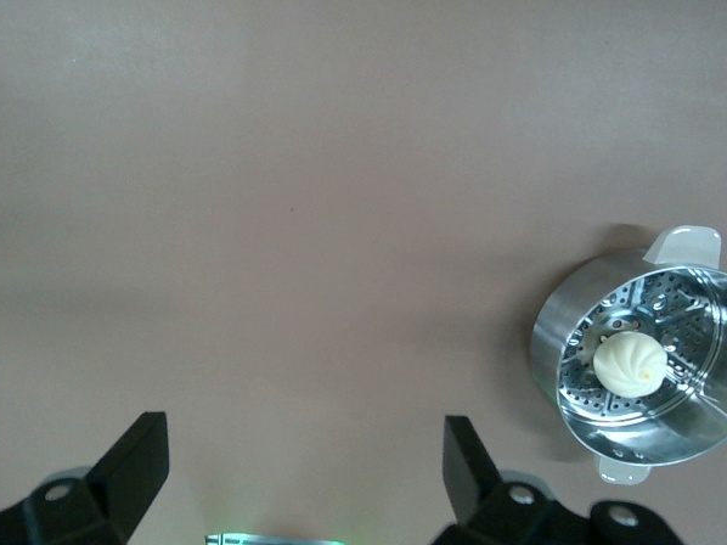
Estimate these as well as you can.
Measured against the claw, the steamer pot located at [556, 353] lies right.
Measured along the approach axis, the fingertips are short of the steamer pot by 13.2in.
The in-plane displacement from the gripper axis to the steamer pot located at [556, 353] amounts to 9.8in to the right and 3.4in down.
